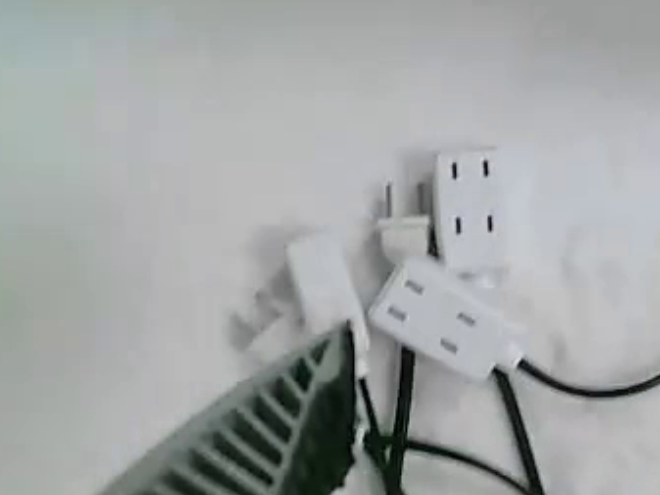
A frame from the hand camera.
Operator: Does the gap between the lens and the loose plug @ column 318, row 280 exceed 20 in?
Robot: no
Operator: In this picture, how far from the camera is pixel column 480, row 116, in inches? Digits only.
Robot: 13.6
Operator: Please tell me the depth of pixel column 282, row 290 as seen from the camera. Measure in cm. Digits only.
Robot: 34.8
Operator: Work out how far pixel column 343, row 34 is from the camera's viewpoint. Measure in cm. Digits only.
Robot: 36.1
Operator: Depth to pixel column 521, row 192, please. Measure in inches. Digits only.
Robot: 13.3
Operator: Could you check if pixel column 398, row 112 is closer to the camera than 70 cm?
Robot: yes
